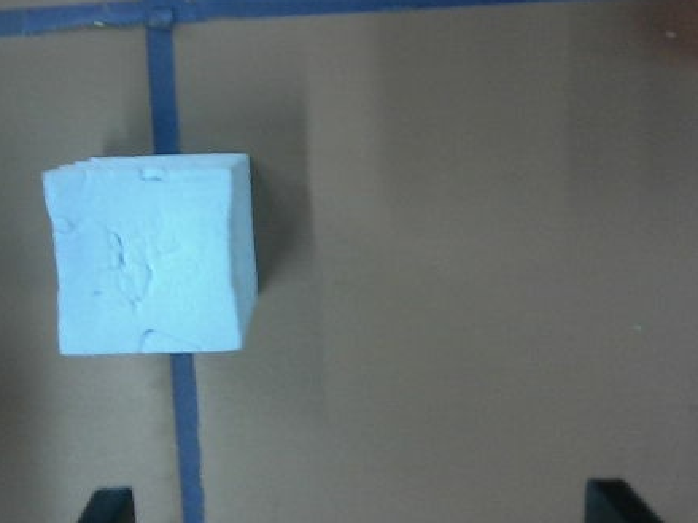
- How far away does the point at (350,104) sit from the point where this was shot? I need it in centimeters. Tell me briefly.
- The z-distance from the camera to the point at (350,104) is 27.5 centimeters.
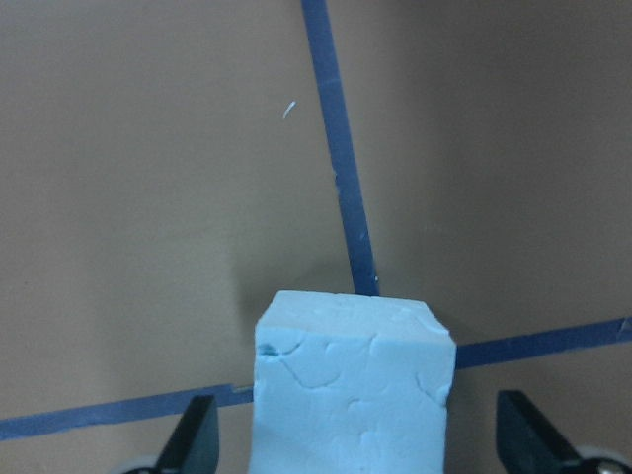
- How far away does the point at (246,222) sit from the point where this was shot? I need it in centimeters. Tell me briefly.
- The z-distance from the camera to the point at (246,222) is 19.1 centimeters.
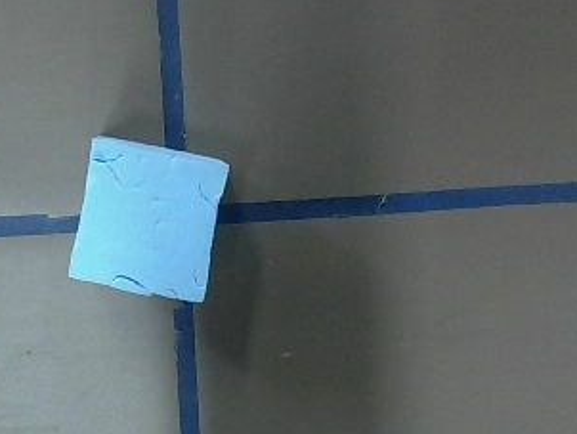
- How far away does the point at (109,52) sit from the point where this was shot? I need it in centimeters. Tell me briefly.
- The z-distance from the camera to the point at (109,52) is 41.9 centimeters.
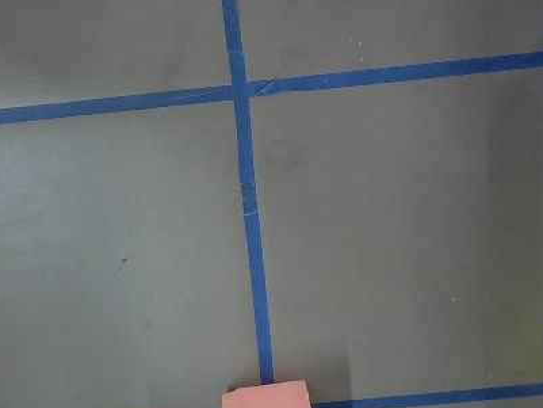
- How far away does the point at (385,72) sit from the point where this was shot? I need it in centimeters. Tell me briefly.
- The z-distance from the camera to the point at (385,72) is 42.2 centimeters.
